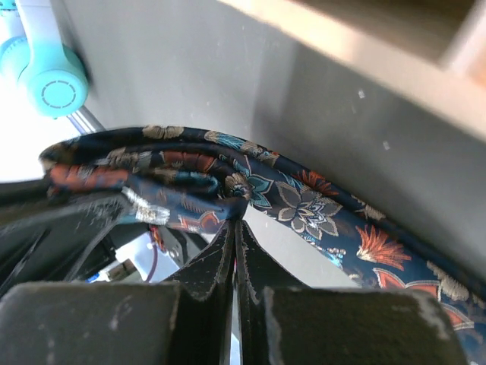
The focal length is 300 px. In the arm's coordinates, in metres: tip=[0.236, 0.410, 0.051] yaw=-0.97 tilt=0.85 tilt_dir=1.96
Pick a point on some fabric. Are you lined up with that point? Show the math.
Fabric: at (190, 179)
Where the gripper would land, going straight down: (286, 191)
Gap right in the picture ≈ -0.017 m
Gap up in the picture ≈ 0.027 m
Picture right, in the arm's axes = (cos(yaw), sin(yaw)) = (cos(-0.97), sin(-0.97)) = (0.565, -0.825)
Picture up, in the arm's axes = (-sin(yaw), cos(yaw)) = (0.825, 0.565)
Move = gap right × picture right + gap up × picture up = -0.017 × (0.565, -0.825) + 0.027 × (0.825, 0.565) = (0.013, 0.029) m
New position = tip + move = (0.236, 0.410) + (0.013, 0.029) = (0.249, 0.439) m
Length of the move = √(0.013² + 0.029²) = 0.032 m
Lined up (within 0.02 m)? 0.032 ≥ 0.02, so no
